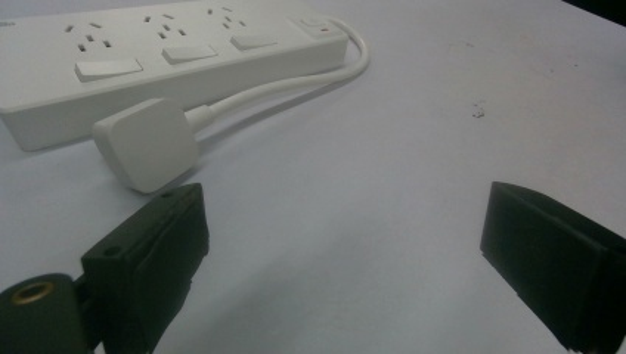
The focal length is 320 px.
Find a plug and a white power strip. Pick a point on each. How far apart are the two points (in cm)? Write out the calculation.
Plug: pixel (143, 139), depth ≈ 13.8 cm
White power strip: pixel (188, 52), depth ≈ 19.0 cm
Difference across the image ≈ 5.8 cm
Depth difference = 19.0 - 13.8 = 5.2 cm
Distance = √(difference across the image² + depth difference²) = √(5.8² + 5.2²) = 7.8 cm
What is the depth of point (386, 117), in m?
0.23
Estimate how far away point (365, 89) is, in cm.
24.6
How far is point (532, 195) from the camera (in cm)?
8.2
